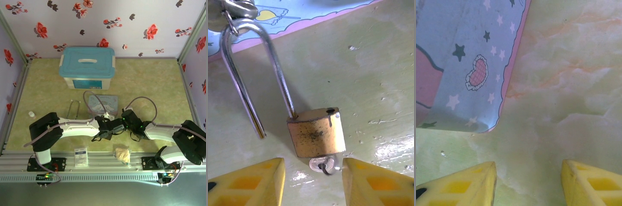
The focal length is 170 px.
Test item: indicate whether the tin @ (451, 64) is located left or right of the gripper.
left
What is the vertical displacement of the tin @ (451, 64) from the gripper axis in the tool frame in inches? Roughly is fine.
2 up
